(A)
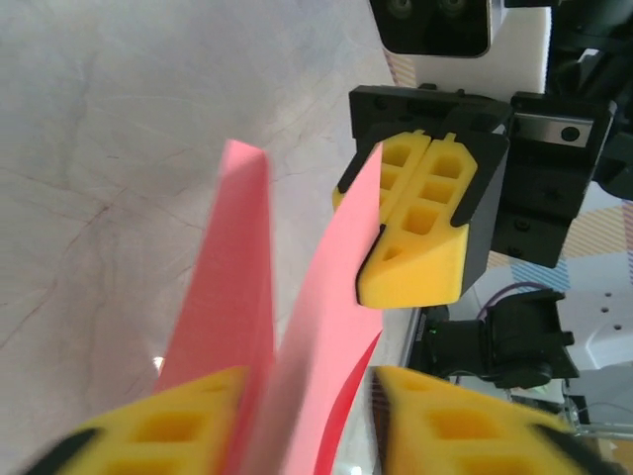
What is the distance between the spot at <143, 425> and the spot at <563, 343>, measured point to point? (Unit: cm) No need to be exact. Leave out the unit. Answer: 39
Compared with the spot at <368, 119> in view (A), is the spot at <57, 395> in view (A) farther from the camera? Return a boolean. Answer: false
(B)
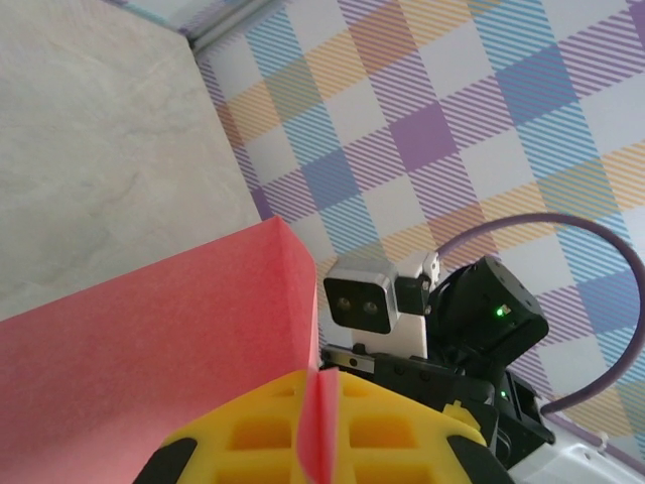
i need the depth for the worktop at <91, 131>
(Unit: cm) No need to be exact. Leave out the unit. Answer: 43
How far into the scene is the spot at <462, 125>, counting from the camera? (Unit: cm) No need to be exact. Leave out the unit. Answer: 64
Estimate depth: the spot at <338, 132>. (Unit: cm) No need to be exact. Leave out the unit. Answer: 71
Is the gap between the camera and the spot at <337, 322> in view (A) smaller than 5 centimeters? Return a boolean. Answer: false
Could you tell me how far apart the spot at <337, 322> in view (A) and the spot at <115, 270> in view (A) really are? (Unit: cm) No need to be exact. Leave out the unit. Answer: 10
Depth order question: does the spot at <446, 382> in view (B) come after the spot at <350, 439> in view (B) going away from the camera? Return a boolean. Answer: true
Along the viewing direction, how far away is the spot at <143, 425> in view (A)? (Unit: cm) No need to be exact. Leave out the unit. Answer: 7
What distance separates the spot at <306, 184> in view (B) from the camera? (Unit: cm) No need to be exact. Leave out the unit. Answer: 75
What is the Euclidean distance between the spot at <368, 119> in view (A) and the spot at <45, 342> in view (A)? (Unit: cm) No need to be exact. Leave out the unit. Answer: 16
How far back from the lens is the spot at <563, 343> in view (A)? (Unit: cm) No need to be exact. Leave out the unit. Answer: 35
